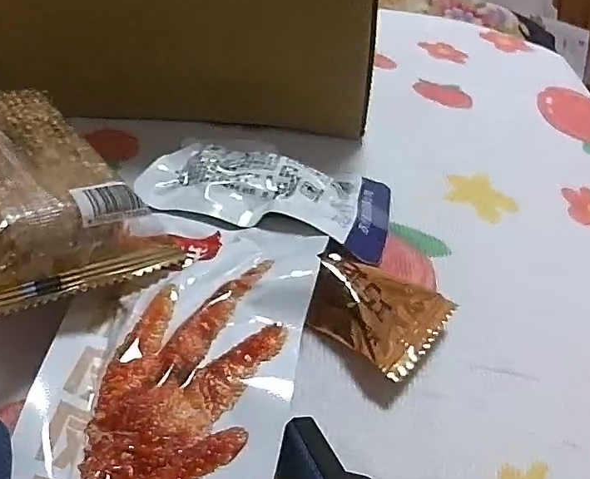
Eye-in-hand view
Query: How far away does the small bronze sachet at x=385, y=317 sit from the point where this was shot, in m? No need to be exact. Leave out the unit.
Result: 0.14
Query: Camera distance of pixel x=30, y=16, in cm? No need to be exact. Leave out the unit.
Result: 19
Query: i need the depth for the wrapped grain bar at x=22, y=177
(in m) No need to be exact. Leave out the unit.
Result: 0.13
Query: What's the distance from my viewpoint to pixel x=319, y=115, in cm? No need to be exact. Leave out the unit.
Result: 22
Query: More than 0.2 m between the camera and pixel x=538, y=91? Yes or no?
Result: yes
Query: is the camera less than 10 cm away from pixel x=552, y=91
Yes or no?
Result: no
